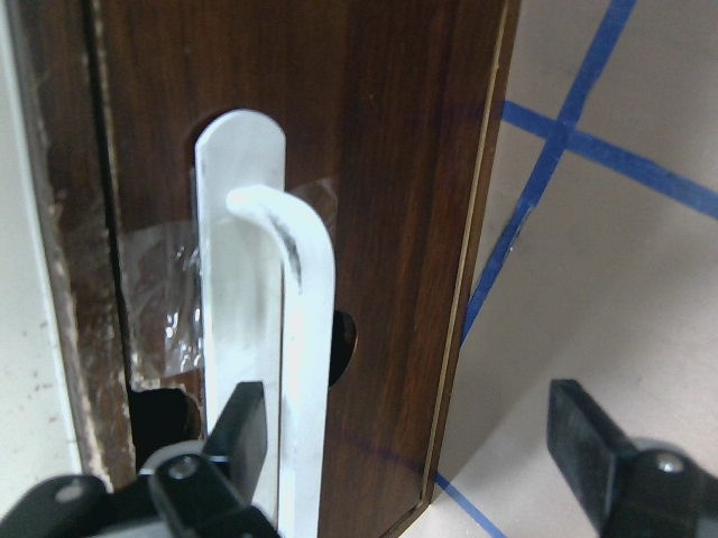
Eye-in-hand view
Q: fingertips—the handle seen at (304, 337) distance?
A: 3.8cm.
